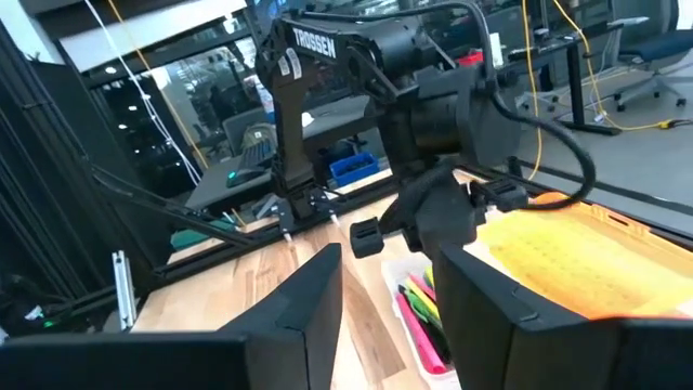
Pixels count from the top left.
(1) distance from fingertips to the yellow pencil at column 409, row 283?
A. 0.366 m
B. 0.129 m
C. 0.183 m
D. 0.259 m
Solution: A. 0.366 m
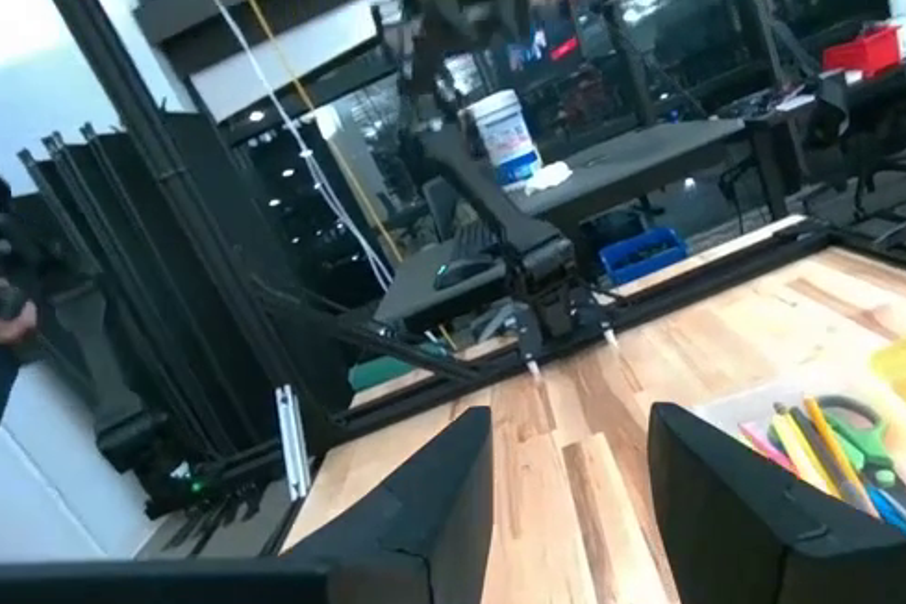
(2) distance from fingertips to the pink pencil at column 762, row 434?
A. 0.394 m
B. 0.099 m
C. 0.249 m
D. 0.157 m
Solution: A. 0.394 m
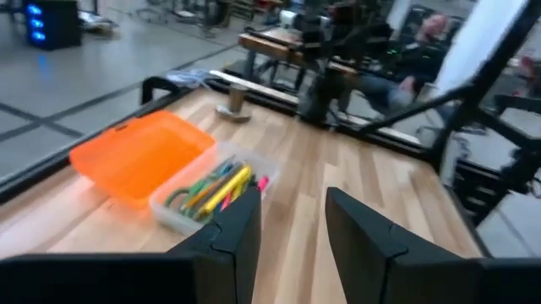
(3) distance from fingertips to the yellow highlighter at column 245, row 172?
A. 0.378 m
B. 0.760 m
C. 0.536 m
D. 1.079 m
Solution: A. 0.378 m
